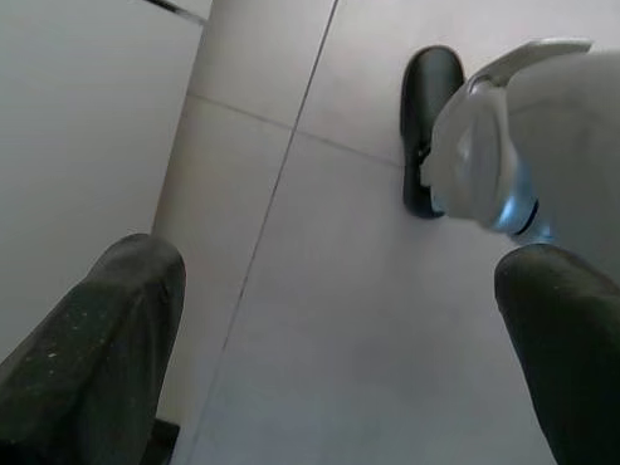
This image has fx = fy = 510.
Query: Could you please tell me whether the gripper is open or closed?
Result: The gripper is open, with its fingers wide apart.
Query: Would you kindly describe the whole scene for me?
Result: The camera looks down at large, pale floor tiles with thin dark lines between them. A plain light-coloured surface fills the left side, while a smooth grey object with a bluish part sits at the right, partly covering a long black item. Two dark gripper fingers reach in from the lower left and lower right.
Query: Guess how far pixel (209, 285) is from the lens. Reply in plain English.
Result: 26.0in, roughly.
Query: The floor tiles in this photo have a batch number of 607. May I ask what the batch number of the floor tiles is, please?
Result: Batch number 607.
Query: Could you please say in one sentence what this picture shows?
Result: It shows a pale tiled floor seen from above between two dark gripper fingers, with a rounded light grey object and a black elongated object at the upper right.
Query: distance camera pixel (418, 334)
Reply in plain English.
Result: Depth: 25.8in.
